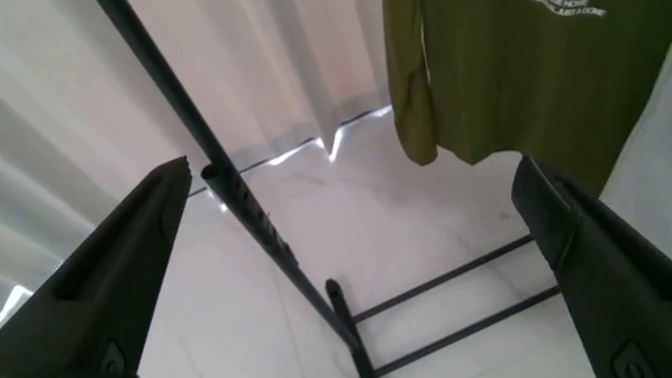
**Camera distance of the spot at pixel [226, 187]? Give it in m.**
0.504

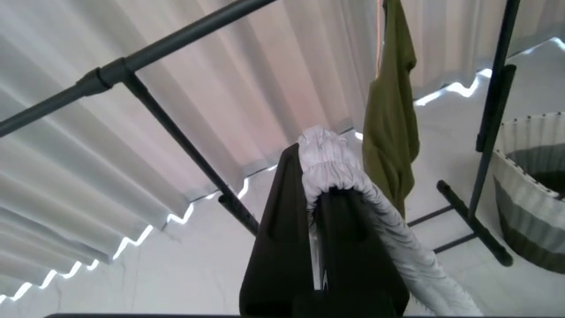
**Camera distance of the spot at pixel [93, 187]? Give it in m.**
1.442

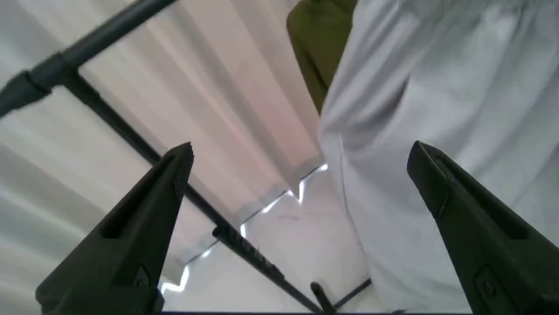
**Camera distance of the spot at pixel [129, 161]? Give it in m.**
1.146

